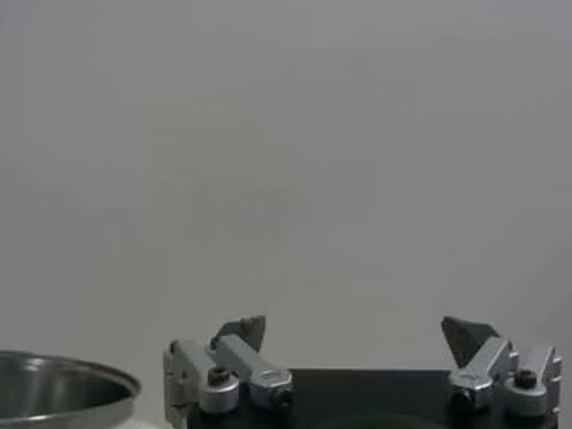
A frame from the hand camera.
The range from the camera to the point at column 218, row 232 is 69.5 cm.
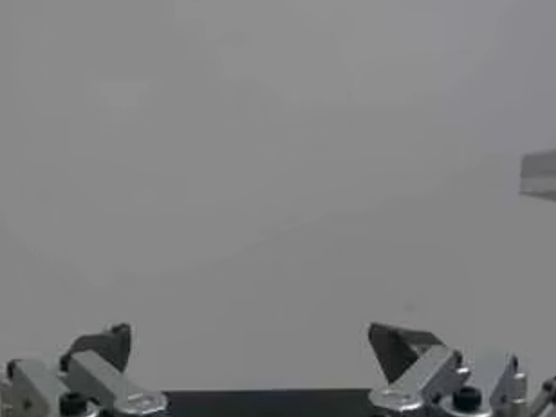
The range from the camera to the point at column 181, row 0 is 67.2 cm.
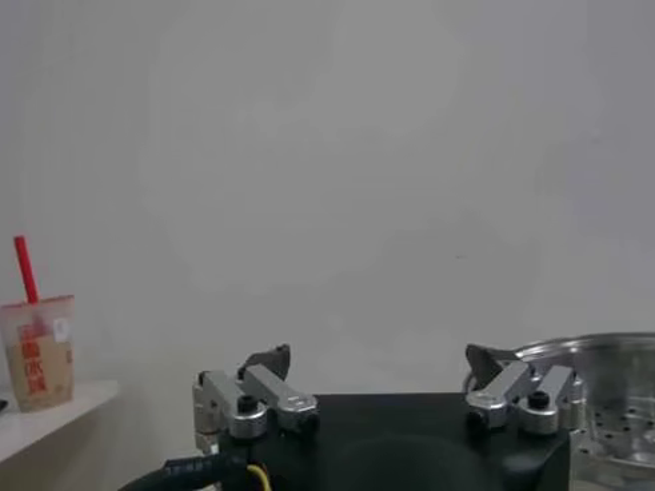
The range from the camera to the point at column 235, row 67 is 66.6 cm.
